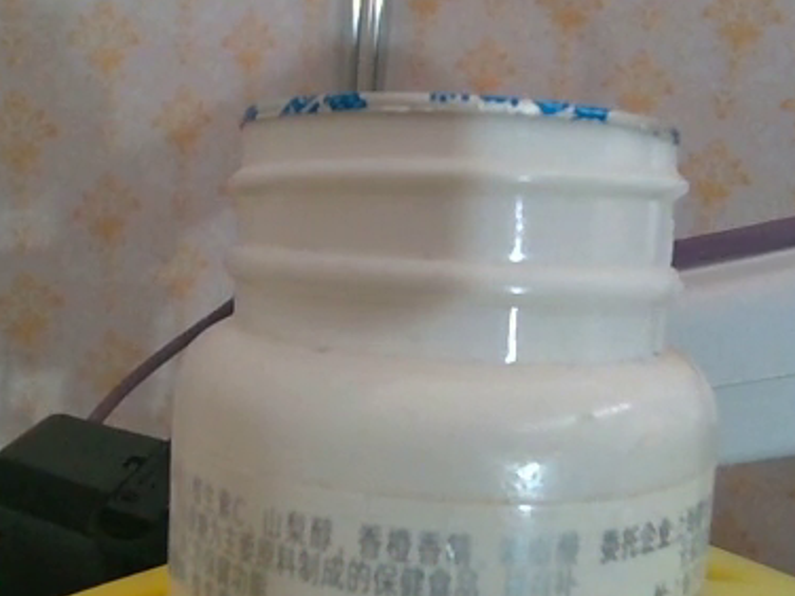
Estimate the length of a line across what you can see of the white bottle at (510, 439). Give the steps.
Actual size ≈ 4.2 cm
Endpoints: (174, 439), (713, 439)
Size in pixels = 713 - 174 = 539 px
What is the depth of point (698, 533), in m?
0.065
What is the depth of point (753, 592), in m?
0.076
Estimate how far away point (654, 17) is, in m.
0.663
